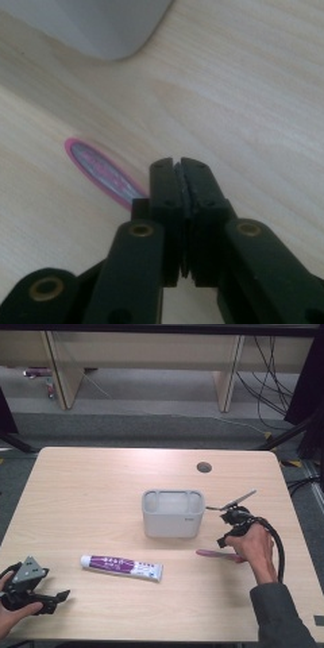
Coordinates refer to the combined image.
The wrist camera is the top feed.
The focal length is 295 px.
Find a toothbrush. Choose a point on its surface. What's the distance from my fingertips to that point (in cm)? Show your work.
Where the fingertips would meet: pixel (172, 178), depth ≈ 11.2 cm
Toothbrush: pixel (96, 165), depth ≈ 14.5 cm
Ahead = object depth − fingertip depth = 14.5 − 11.2 = 3.3 cm
Right of the fingertips ≈ -3.5 cm
Down from the fingertips ≈ -0.5 cm
Distance = √(ahead² + right² + down²) = √(3.3² + (-3.5)² + (-0.5)²) = 4.8 cm
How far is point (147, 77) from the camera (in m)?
0.14
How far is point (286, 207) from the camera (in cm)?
13.2
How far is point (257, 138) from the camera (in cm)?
13.4
